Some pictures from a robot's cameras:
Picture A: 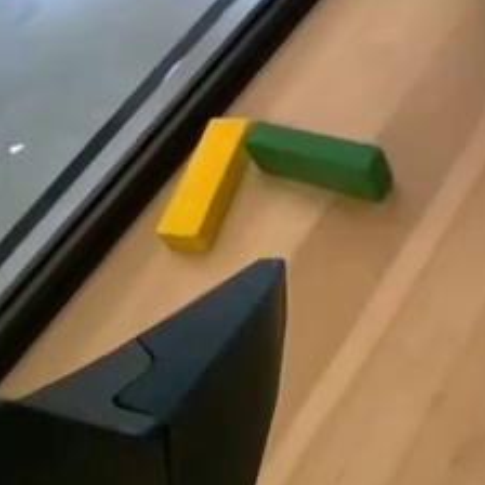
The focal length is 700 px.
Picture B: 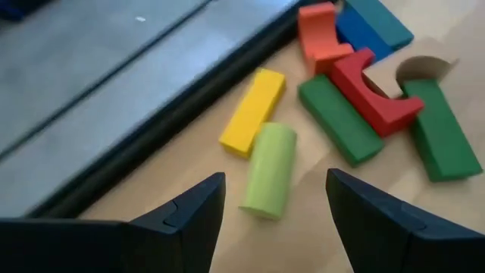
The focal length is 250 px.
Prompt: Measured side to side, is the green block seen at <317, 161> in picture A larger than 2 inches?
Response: Nope

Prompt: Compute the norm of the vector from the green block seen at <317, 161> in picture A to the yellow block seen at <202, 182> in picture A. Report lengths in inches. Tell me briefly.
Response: That's roughly 2.5 inches.

